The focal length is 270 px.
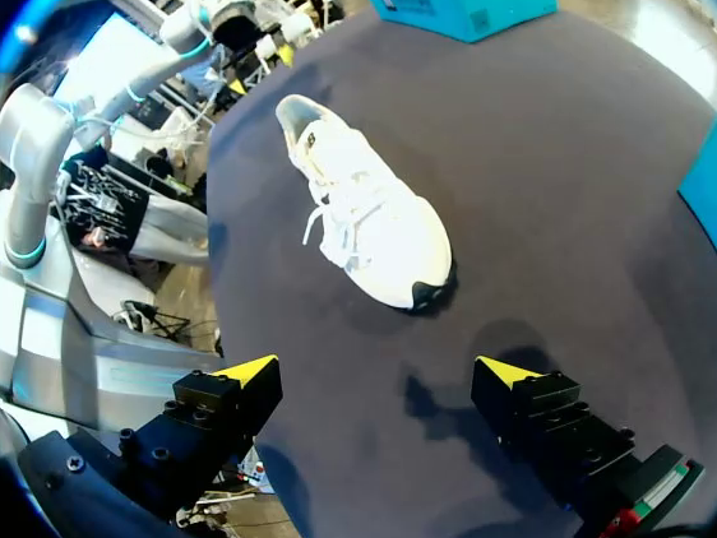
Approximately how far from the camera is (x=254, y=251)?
40.5 cm

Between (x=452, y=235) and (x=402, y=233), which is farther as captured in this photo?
(x=452, y=235)

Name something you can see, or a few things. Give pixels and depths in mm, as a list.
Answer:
- shoe (366,205): 222 mm

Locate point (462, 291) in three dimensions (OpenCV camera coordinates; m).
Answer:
(0.097, 0.021, 0.238)

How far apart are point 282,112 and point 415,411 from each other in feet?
1.220

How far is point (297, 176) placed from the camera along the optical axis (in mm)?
407

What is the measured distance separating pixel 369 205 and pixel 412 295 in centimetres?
8.2

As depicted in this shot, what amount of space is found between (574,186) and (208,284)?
2193 millimetres

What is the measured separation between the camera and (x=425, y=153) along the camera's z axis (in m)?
0.301

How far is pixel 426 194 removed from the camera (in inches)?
11.21

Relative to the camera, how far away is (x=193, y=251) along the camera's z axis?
1.648 m

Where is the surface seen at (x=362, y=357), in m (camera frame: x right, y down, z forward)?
(0.004, 0.092, 0.269)

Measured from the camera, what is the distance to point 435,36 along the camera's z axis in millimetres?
371

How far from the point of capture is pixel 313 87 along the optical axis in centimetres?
49.7

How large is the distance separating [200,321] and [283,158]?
6.083 ft

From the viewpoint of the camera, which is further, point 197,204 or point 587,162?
point 197,204

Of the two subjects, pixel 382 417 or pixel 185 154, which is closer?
pixel 382 417

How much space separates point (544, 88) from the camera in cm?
23.8
